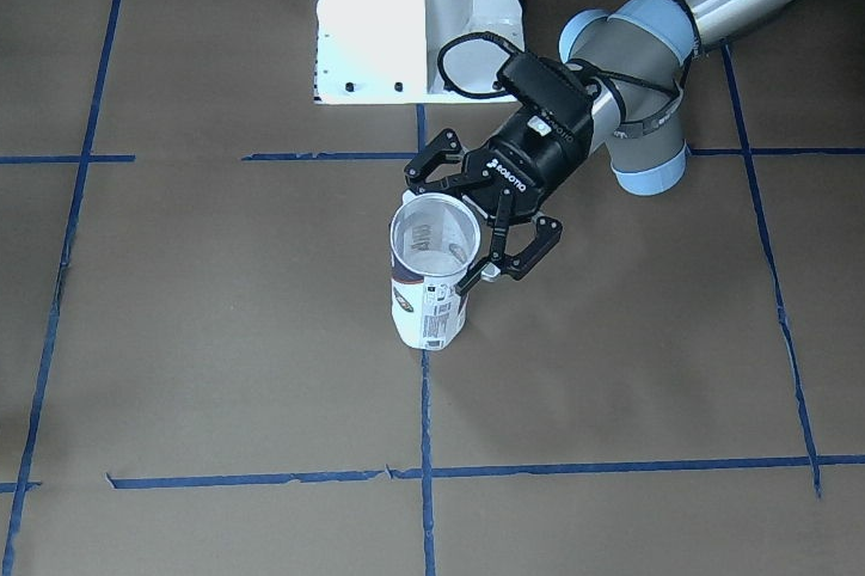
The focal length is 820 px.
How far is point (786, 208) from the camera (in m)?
0.995
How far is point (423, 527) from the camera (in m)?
0.813
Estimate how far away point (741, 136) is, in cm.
102.7
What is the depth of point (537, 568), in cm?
80.0
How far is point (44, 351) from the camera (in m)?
0.872
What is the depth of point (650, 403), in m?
0.880
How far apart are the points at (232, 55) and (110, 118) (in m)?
0.171
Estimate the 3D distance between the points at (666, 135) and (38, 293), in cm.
68.4
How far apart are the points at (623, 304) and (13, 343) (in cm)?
65.8
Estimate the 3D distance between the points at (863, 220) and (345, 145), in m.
0.628
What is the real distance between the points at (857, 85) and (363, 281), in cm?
69.1
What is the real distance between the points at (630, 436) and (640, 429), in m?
0.016
